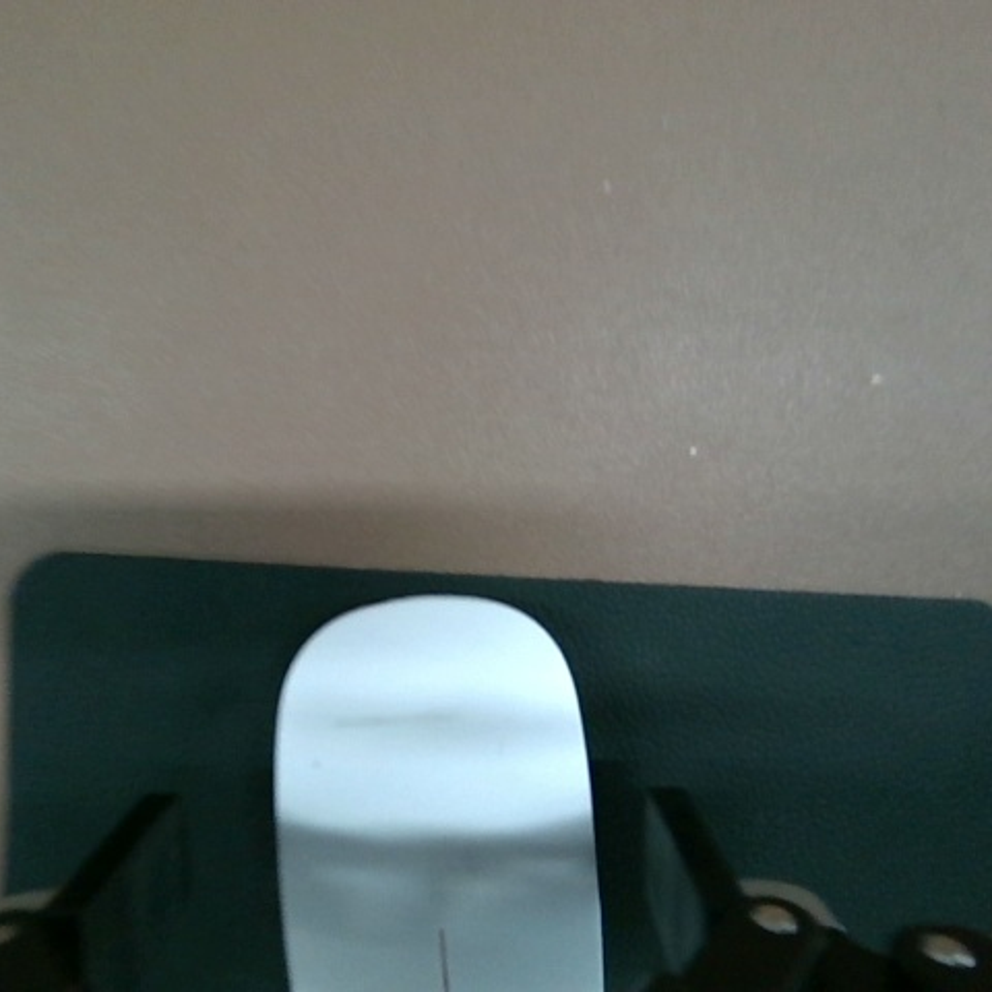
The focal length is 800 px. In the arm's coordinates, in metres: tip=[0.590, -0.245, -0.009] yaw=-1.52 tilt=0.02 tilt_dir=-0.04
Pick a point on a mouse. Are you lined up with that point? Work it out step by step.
Mouse: at (432, 796)
Going straight down, the gripper lands at: (419, 807)
Error right in the image ≈ 0.003 m
Error up in the image ≈ 0.008 m
Image right, in the arm's axes = (cos(yaw), sin(yaw)) = (cos(-1.52), sin(-1.52)) = (0.051, -0.999)
Image up, in the arm's axes = (-sin(yaw), cos(yaw)) = (0.999, 0.051)
Move = error right × image right + error up × image up = 0.003 × (0.051, -0.999) + 0.008 × (0.999, 0.051) = (0.008, -0.003) m
New position = tip + move = (0.590, -0.245) + (0.008, -0.003) = (0.598, -0.248) m
Distance to move = √(0.008² + (-0.003)²) = 0.009 m
Lined up (within 0.02 m)? 0.009 < 0.02, so yes
